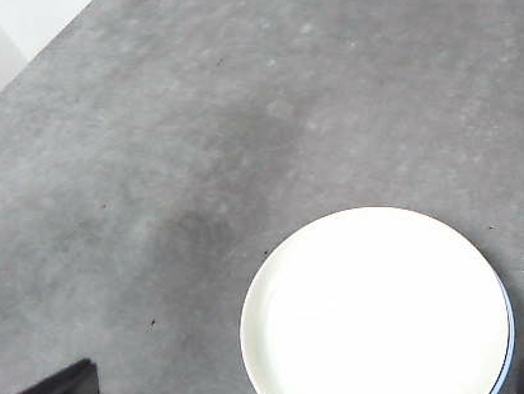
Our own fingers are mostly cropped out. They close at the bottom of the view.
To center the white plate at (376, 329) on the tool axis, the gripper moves 5.5 centimetres right and 16.4 centimetres down.
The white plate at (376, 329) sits 34.5 centimetres from the gripper's fingertips.
